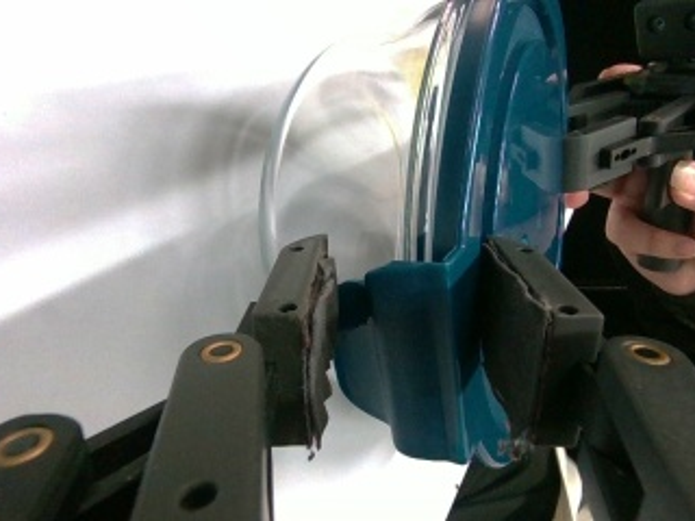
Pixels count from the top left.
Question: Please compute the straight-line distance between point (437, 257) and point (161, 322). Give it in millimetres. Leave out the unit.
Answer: 89

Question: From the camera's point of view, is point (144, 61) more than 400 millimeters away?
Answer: no

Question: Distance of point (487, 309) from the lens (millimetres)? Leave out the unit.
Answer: 99

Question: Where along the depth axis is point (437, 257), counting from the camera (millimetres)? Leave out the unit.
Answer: 99

